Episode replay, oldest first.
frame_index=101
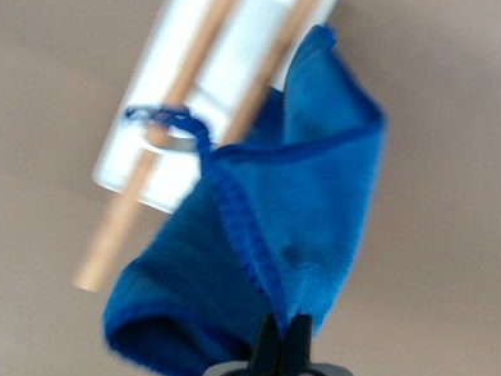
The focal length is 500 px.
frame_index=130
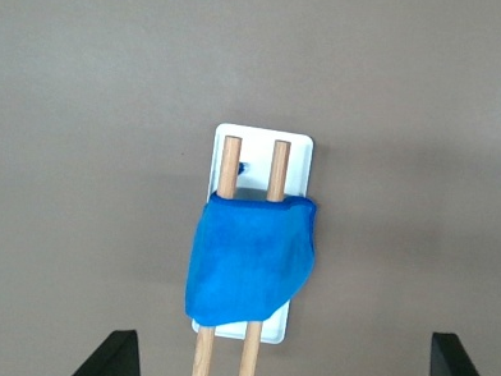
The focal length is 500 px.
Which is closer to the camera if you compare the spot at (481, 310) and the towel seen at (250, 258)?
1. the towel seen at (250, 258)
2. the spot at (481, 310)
1.

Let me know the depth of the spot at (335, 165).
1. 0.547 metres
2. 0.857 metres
1.

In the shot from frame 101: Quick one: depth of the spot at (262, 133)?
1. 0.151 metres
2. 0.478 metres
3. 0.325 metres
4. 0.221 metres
3.

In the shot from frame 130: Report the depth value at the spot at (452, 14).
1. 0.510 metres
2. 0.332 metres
1.

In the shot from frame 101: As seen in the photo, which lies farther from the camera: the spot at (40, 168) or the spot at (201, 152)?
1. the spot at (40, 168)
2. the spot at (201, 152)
1.

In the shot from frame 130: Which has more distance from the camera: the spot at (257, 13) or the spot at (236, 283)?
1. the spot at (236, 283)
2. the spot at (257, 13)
2.

